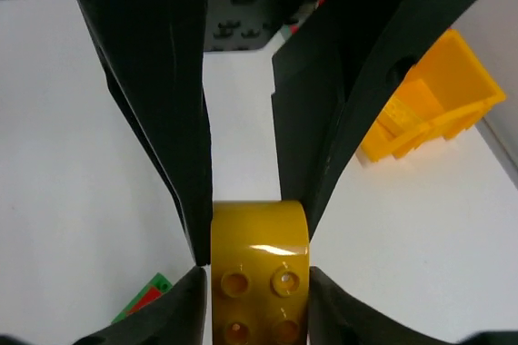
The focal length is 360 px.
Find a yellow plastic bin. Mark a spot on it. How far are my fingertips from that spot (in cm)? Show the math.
Where the fingertips would meet: pixel (255, 276), depth ≈ 14.9 cm
Yellow plastic bin: pixel (428, 101), depth ≈ 51.3 cm
Forward = object depth - fingertip depth = 51.3 - 14.9 = 36.4 cm
Right of the fingertips ≈ 24.6 cm
Down from the fingertips ≈ -19.6 cm
Distance = √(forward² + right² + down²) = √(36.4² + 24.6² + (-19.6)²) = 48.1 cm
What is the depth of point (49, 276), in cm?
35.8
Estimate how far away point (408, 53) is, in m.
0.09
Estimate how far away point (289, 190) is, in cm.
14.3
